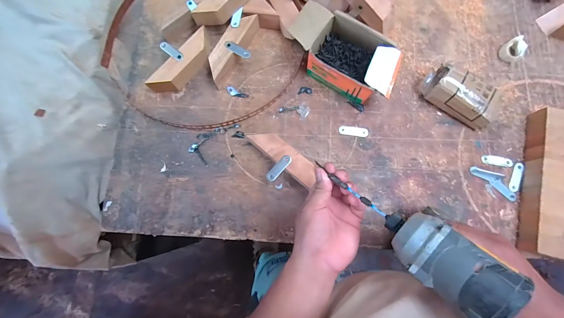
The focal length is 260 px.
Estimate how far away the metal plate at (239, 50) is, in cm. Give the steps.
Edges: (225, 42), (250, 57)
True size ≈ 5.5 cm
Apparent size = √((250 − 225)² + (57 − 42)²) = 29 px
Depth = focal length × true size / apparent size = 260 × 5.5 / 29 = 49.3 cm
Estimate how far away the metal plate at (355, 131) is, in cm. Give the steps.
Edges: (338, 129), (368, 133)
True size ≈ 6.0 cm
Apparent size = √((368 − 338)² + (133 − 129)²) = 30 px
Depth = focal length × true size / apparent size = 260 × 6.0 / 30 = 52.0 cm
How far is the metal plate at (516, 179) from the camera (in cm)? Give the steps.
Edges: (520, 162), (512, 192)
True size ≈ 5.6 cm
Apparent size = √((520 − 512)² + (192 − 162)²) = 31 px
Depth = focal length × true size / apparent size = 260 × 5.6 / 31 = 47.0 cm
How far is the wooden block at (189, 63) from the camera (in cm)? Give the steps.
Edges: (148, 87), (206, 30)
True size ≈ 16.2 cm
Apparent size = √((206 − 148)² + (87 − 30)²) = 81 px
Depth = focal length × true size / apparent size = 260 × 16.2 / 81 = 52.0 cm
